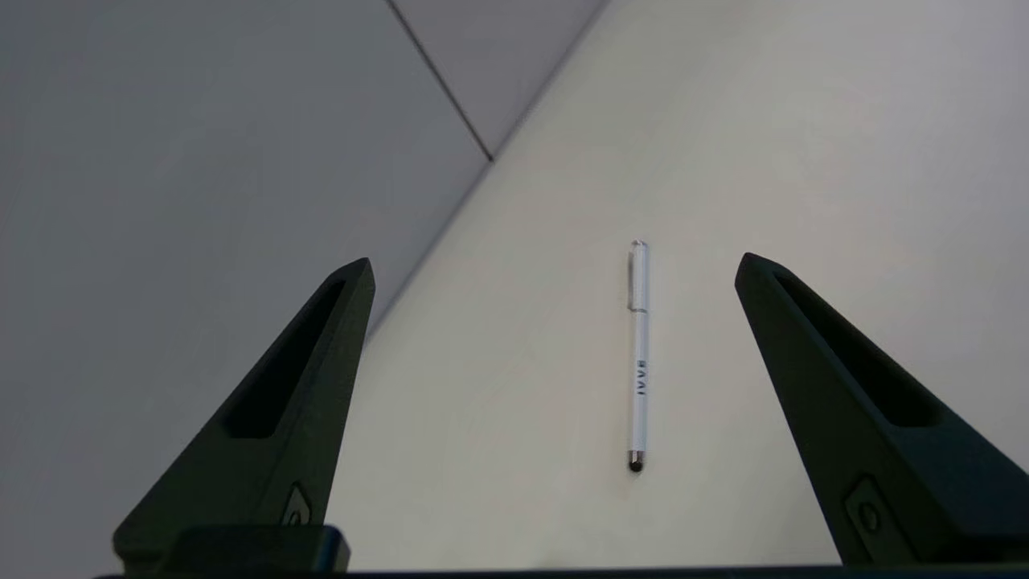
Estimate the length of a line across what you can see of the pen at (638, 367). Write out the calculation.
True size ≈ 14.8 cm
Opposite edges: (638, 240), (638, 472)
Size in the image = 472 - 240 = 232 px
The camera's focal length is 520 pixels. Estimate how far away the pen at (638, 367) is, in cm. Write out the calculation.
Depth = focal length * true size / size in the image = 520 * 14.8 / 232 = 33.2 cm
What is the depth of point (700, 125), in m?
0.369
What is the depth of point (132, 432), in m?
0.288
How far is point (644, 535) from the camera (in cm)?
27.7
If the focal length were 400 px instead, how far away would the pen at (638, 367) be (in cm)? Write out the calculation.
Depth = focal length * true size / size in the image = 400 * 14.8 / 232 = 25.5 cm
